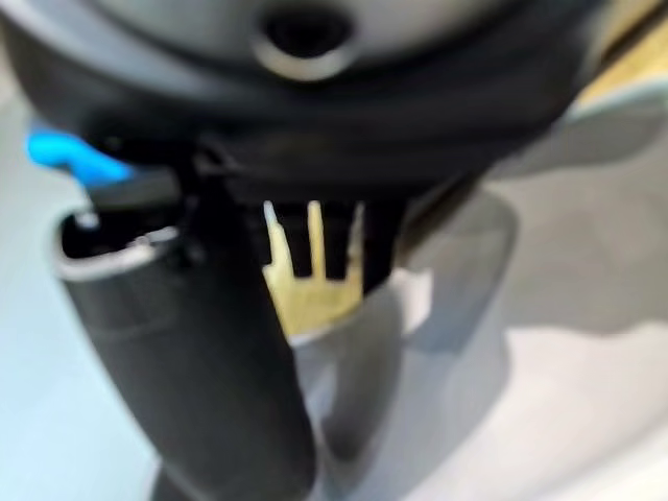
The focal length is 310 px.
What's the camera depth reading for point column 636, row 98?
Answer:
About 9.7 cm
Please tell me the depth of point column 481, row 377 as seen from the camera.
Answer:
About 8.7 cm
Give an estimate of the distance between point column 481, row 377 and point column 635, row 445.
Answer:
About 3.2 cm
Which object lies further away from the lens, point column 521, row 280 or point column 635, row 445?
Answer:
Point column 521, row 280
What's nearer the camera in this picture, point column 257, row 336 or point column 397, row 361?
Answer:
Point column 257, row 336
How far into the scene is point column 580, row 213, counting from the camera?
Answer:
About 9.8 cm
